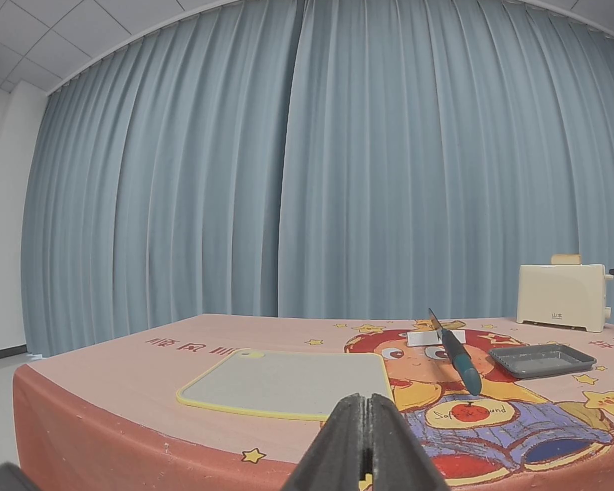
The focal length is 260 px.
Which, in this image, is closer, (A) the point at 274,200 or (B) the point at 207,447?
(B) the point at 207,447

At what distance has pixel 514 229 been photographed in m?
1.034

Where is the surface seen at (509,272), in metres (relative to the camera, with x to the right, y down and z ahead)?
(0.987, 0.119, 1.027)

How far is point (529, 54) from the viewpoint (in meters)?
1.040

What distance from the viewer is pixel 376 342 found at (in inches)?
18.80

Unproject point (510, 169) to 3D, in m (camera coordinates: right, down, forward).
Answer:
(1.020, -0.420, 1.060)

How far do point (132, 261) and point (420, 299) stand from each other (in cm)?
169.8

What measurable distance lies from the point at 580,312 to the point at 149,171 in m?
2.097

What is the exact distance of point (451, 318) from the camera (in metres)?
1.050

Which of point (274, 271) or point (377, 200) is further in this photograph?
point (274, 271)

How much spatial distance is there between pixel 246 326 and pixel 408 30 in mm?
1821

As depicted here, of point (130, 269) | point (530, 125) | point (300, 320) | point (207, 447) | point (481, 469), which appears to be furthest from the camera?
point (130, 269)

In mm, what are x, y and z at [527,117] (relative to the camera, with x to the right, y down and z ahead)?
(1167, -747, 1027)

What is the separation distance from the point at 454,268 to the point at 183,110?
72.14 inches

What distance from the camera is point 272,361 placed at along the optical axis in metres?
0.390

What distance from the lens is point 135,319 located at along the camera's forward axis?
1.497 m

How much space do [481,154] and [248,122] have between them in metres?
1.245

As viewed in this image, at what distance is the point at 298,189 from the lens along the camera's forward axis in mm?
1282

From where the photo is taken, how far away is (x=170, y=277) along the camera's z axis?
1.440m

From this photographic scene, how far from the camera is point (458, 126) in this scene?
1.134 meters

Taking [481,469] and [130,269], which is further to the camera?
[130,269]

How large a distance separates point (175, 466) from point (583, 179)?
6.139 feet

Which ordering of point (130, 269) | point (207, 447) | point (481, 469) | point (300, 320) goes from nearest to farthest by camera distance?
1. point (481, 469)
2. point (207, 447)
3. point (300, 320)
4. point (130, 269)
